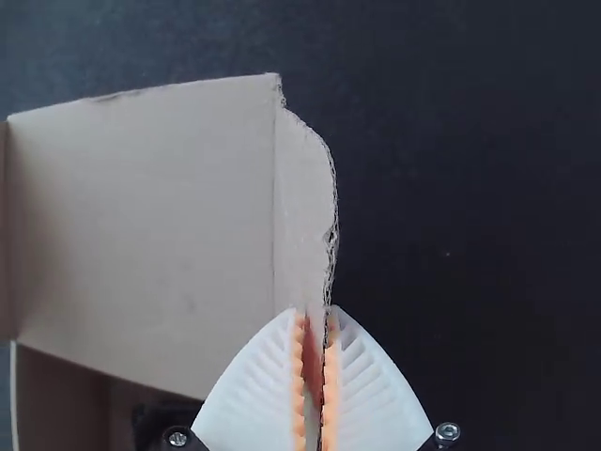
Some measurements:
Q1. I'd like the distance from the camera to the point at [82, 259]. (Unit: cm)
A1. about 21.4 centimetres

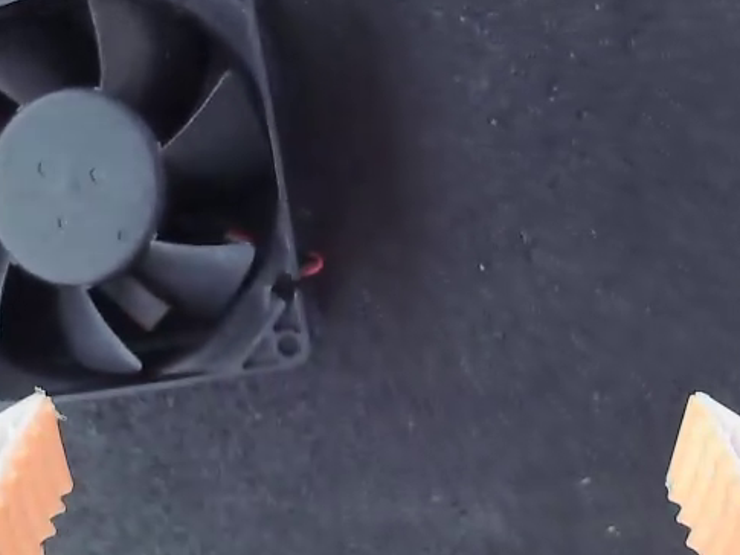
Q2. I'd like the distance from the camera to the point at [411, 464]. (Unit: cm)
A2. about 21.6 centimetres

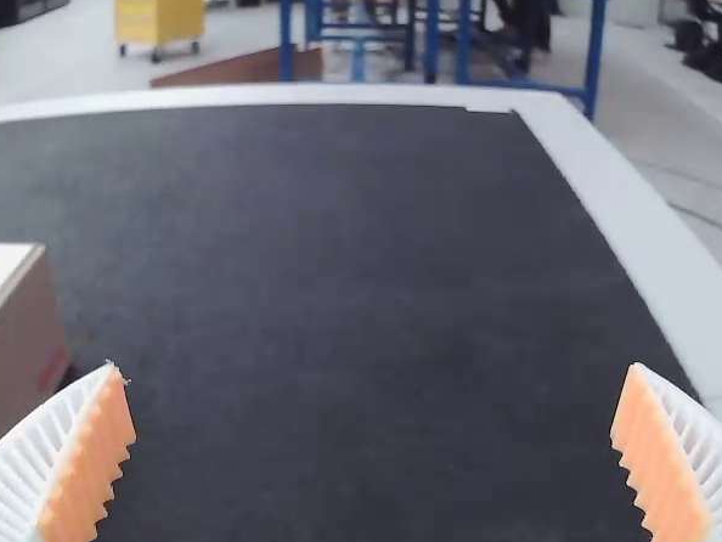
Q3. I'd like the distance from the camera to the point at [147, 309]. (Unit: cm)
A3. about 47.4 centimetres

